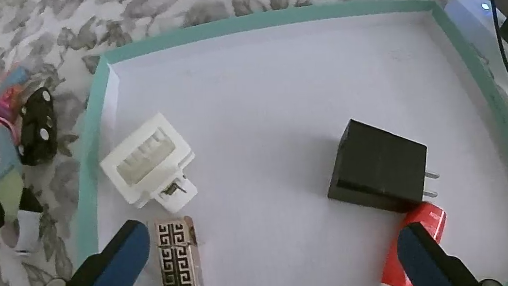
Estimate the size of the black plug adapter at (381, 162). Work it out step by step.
Physical span ≈ 4.5 cm
Opposite edges: (373, 207), (388, 132)
Apparent span = √((388 − 373)² + (207 − 132)²) = 76 px
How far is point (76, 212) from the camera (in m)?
0.183
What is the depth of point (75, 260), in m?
0.167
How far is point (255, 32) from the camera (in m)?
0.229
